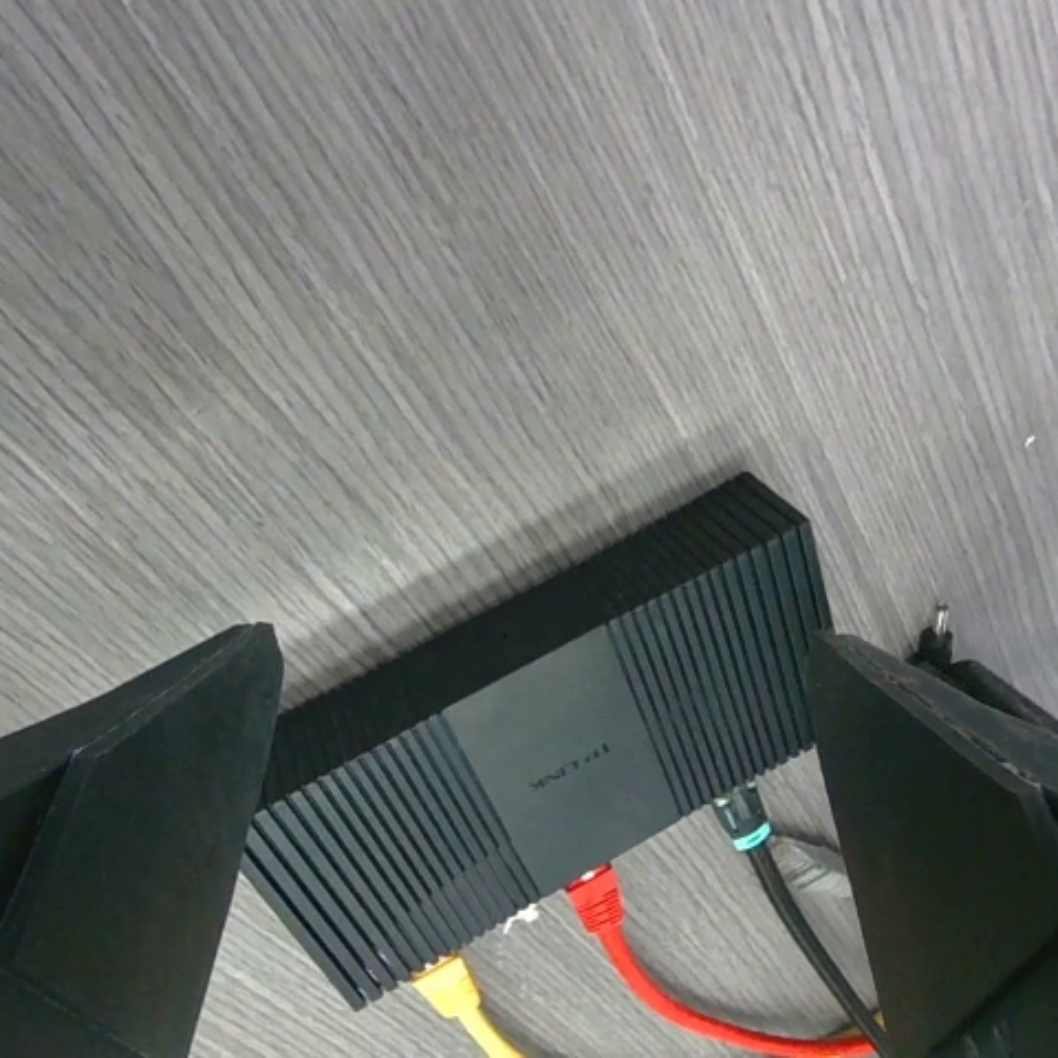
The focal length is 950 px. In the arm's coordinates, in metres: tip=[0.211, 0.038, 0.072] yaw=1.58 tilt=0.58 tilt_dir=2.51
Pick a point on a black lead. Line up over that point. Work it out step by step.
Black lead: at (750, 834)
Where the gripper would land: (433, 504)
Offset right in the image ~ 0.079 m
Offset up in the image ~ -0.102 m
Image right, in the arm's axes = (cos(yaw), sin(yaw)) = (cos(1.58), sin(1.58)) = (-0.009, 1.000)
Image up, in the arm's axes = (-sin(yaw), cos(yaw)) = (-1.000, -0.009)
Move = offset right * image right + offset up * image up = 0.079 * (-0.009, 1.000) + (-0.102) * (-1.000, -0.009) = (0.101, 0.080) m
Goal = tip + move = (0.211, 0.038) + (0.101, 0.080) = (0.312, 0.118) m
Distance to move = sqrt(0.101**2 + 0.080**2) = 0.129 m
Already lined up (within 0.02 m)? 0.129 >= 0.02, so no
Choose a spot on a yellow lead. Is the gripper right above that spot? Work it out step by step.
Yellow lead: at (444, 992)
Where the gripper would land: (433, 504)
Offset right in the image ~ -0.007 m
Offset up in the image ~ -0.127 m
Image right, in the arm's axes = (cos(yaw), sin(yaw)) = (cos(1.58), sin(1.58)) = (-0.009, 1.000)
Image up, in the arm's axes = (-sin(yaw), cos(yaw)) = (-1.000, -0.009)
Move = offset right * image right + offset up * image up = -0.007 * (-0.009, 1.000) + (-0.127) * (-1.000, -0.009) = (0.127, -0.006) m
Goal = tip + move = (0.211, 0.038) + (0.127, -0.006) = (0.338, 0.032) m
Distance to move = sqrt(0.127**2 + (-0.006)**2) = 0.127 m
Lined up (within 0.02 m)? 0.127 >= 0.02, so no
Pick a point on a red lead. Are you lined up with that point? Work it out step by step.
Red lead: at (627, 964)
Where the gripper would land: (433, 504)
Offset right in the image ~ 0.047 m
Offset up in the image ~ -0.141 m
Image right, in the arm's axes = (cos(yaw), sin(yaw)) = (cos(1.58), sin(1.58)) = (-0.009, 1.000)
Image up, in the arm's axes = (-sin(yaw), cos(yaw)) = (-1.000, -0.009)
Move = offset right * image right + offset up * image up = 0.047 * (-0.009, 1.000) + (-0.141) * (-1.000, -0.009) = (0.141, 0.048) m
Goal = tip + move = (0.211, 0.038) + (0.141, 0.048) = (0.352, 0.086) m
Distance to move = sqrt(0.141**2 + 0.048**2) = 0.149 m
Lined up (within 0.02 m)? 0.149 >= 0.02, so no
